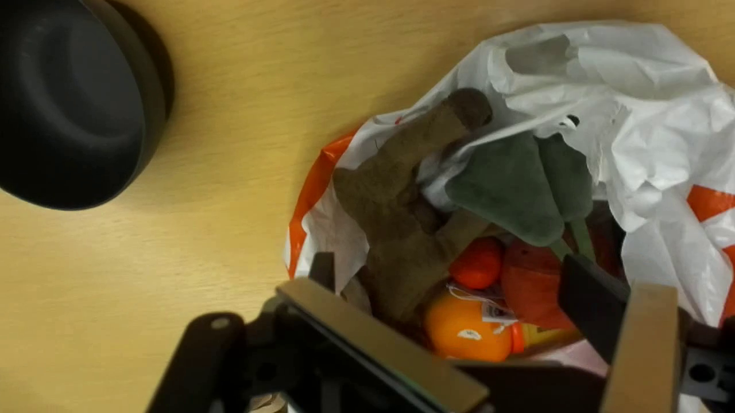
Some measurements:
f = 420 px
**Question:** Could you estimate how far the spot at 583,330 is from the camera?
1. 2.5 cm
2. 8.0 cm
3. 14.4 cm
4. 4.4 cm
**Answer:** 3. 14.4 cm

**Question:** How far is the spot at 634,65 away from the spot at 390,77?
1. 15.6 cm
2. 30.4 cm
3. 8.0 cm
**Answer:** 1. 15.6 cm

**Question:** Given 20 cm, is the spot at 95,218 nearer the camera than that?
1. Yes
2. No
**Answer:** 2. No

